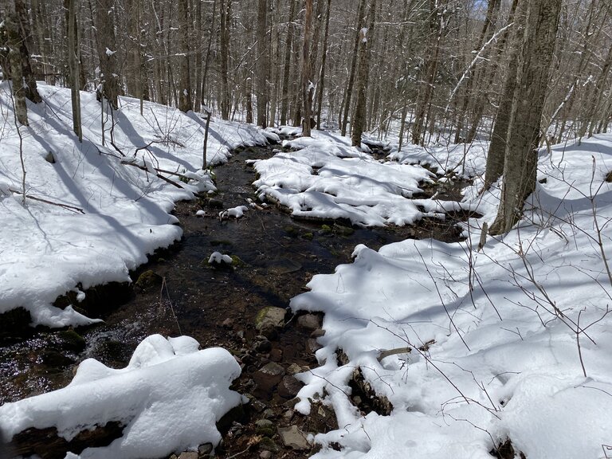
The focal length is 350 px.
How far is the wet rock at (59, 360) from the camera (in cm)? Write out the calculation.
Edges: (41, 359), (73, 360)
Physical size ≈ 31.4 cm
Size in the image = √((73 - 41)² + (360 - 359)²) = 32 px
Distance = focal length × physical size / size in the image = 350 × 31.4 / 32 = 343.4 cm
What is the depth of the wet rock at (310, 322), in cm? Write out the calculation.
Edges: (297, 322), (321, 322)
Physical size ≈ 30.1 cm
Size in the image = 321 - 297 = 24 px
Distance = focal length × physical size / size in the image = 350 × 30.1 / 24 = 439.0 cm
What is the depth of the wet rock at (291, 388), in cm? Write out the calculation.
Edges: (294, 376), (280, 396)
Physical size ≈ 24.0 cm
Size in the image = √((294 - 280)² + (396 - 376)²) = 24 px
Distance = focal length × physical size / size in the image = 350 × 24.0 / 24 = 350.0 cm
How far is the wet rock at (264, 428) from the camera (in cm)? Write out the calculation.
Edges: (255, 427), (274, 427)
Physical size ≈ 15.8 cm
Size in the image = 274 - 255 = 19 px
Distance = focal length × physical size / size in the image = 350 × 15.8 / 19 = 291.1 cm
